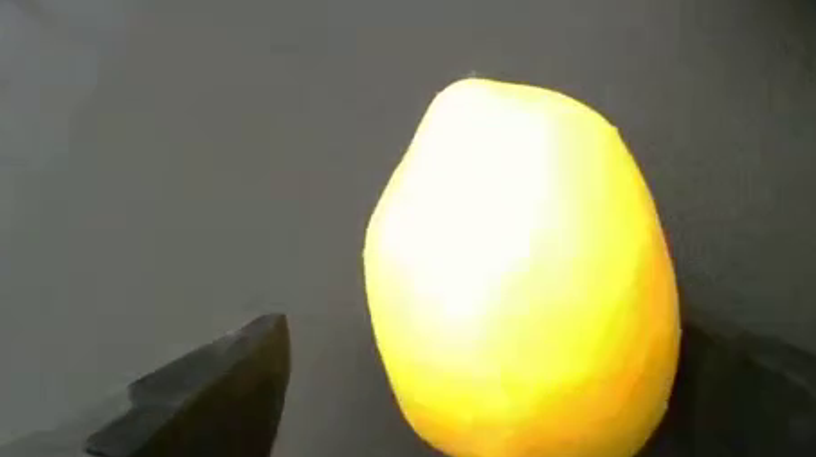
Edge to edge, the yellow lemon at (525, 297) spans 2 inches.
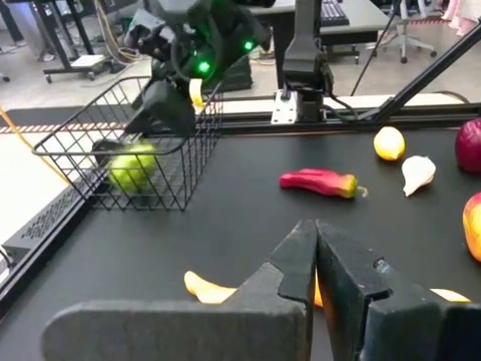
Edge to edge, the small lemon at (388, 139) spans 2 inches.
